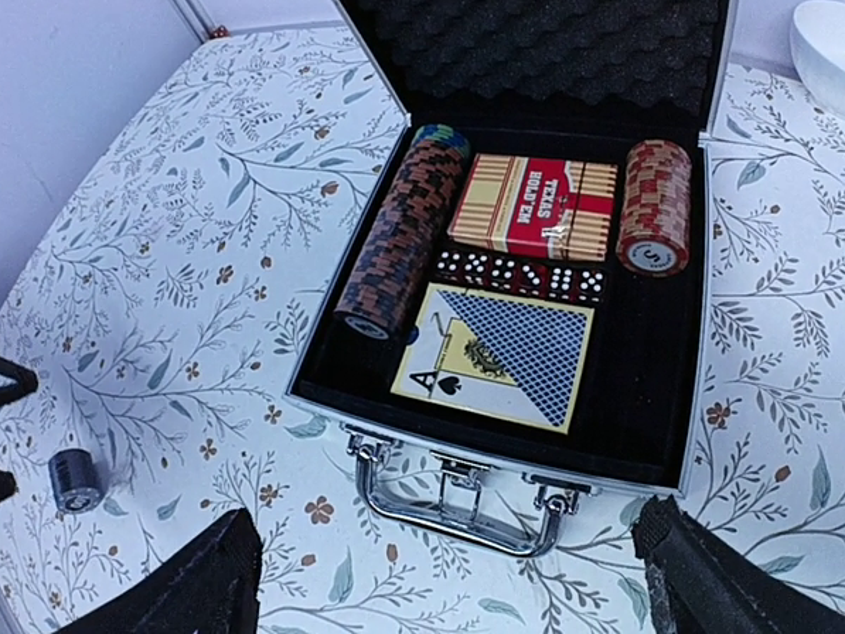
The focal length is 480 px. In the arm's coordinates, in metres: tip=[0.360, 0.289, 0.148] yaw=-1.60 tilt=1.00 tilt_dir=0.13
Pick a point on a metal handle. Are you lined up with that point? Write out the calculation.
Metal handle: pixel (476, 528)
Going straight down, the gripper lands at: (521, 543)
Offset right in the image ≈ -0.021 m
Offset up in the image ≈ 0.009 m
Image right, in the arm's axes = (cos(yaw), sin(yaw)) = (cos(-1.60), sin(-1.60)) = (-0.029, -1.000)
Image up, in the arm's axes = (-sin(yaw), cos(yaw)) = (1.000, -0.029)
Move = offset right × image right + offset up × image up = -0.021 × (-0.029, -1.000) + 0.009 × (1.000, -0.029) = (0.010, 0.021) m
Target = tip + move = (0.360, 0.289) + (0.010, 0.021) = (0.370, 0.310) m
Distance to move = √(0.010² + 0.021²) = 0.023 m
Lined up (within 0.02 m)? 0.023 ≥ 0.02, so no
